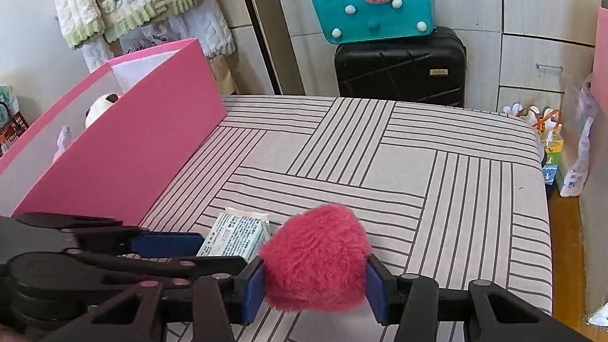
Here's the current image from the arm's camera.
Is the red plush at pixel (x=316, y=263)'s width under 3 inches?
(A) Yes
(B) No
A
